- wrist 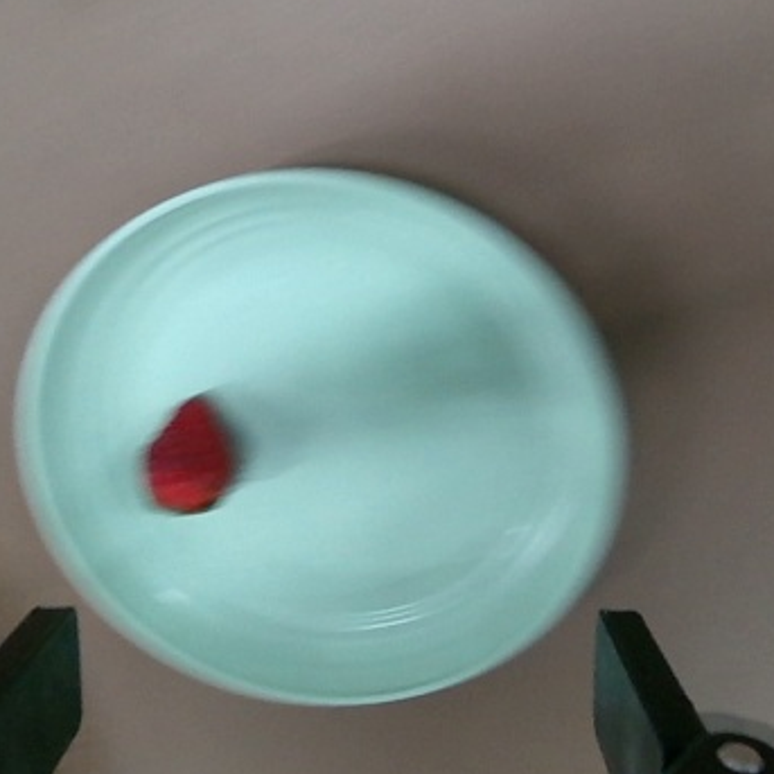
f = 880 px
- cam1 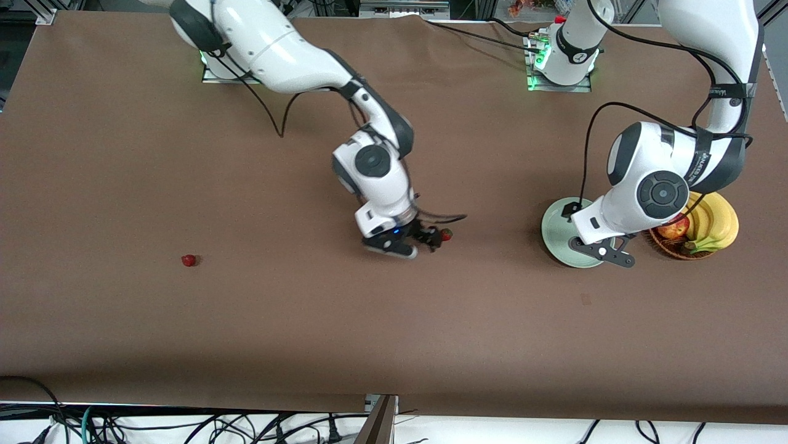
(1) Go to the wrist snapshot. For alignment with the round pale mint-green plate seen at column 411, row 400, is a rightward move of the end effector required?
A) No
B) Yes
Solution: B
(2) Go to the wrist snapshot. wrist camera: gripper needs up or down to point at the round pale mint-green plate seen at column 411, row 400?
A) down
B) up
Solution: B
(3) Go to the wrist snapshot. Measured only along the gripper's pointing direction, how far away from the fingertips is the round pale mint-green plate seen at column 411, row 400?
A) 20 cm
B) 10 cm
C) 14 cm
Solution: C
